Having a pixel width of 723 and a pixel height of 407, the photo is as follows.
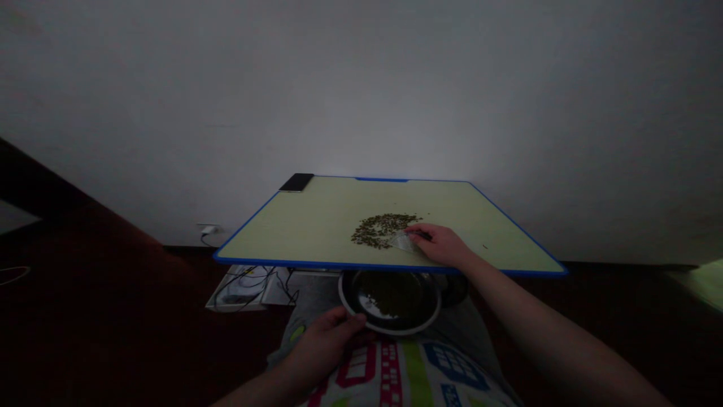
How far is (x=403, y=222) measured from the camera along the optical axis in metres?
0.421

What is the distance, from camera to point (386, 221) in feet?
1.394

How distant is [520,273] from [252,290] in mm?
1047

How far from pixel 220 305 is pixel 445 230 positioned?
100.0 cm

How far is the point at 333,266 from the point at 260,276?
784 millimetres

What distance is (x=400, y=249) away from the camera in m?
0.351

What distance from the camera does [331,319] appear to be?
0.255 meters

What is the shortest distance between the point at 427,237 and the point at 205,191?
100.7 cm

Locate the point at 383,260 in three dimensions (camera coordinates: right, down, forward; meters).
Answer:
(0.036, 0.140, 0.344)

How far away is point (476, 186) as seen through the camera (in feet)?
2.050

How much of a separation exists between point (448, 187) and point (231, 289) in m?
1.121

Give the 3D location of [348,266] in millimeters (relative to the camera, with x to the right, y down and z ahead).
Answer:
(-32, 156, 345)

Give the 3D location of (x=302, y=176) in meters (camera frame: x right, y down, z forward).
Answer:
(-0.216, -0.132, 0.624)

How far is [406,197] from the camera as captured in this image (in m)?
0.651

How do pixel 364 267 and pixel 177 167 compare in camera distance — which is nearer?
pixel 364 267

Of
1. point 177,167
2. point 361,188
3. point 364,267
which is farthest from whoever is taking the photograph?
point 177,167

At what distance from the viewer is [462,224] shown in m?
0.644

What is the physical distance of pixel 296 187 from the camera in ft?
1.859

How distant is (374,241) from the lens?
0.366 m

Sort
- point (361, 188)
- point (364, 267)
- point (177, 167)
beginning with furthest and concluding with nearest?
point (177, 167) > point (361, 188) > point (364, 267)

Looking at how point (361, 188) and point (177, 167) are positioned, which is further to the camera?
point (177, 167)

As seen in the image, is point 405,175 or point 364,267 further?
point 405,175

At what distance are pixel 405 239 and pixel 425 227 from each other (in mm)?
60
